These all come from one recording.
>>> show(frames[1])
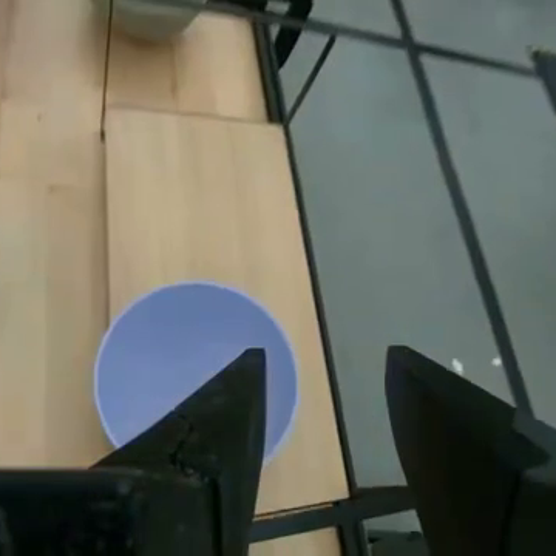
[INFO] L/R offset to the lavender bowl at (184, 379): 8.7 centimetres left.
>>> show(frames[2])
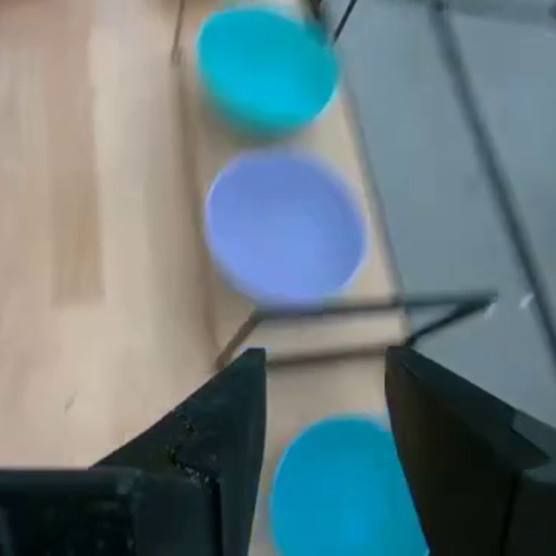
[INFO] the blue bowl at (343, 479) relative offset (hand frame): 5.0 centimetres right, then 26.9 centimetres down, then 26.4 centimetres forward.
